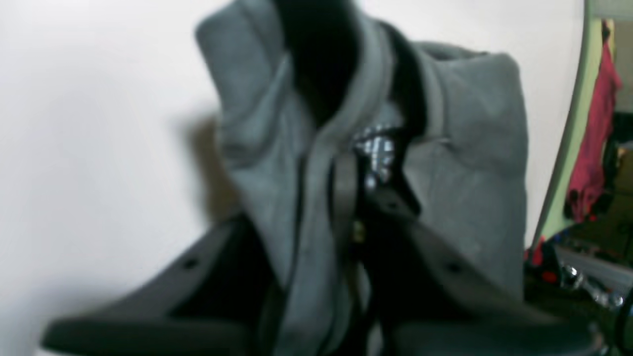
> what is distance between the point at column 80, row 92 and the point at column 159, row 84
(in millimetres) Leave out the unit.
20
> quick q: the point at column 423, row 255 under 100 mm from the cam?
yes
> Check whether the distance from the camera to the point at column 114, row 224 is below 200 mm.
yes
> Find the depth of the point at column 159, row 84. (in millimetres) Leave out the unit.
84
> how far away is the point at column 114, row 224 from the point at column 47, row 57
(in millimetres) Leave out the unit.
48
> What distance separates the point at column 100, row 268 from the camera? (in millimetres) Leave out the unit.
82
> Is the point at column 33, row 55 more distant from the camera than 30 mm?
yes
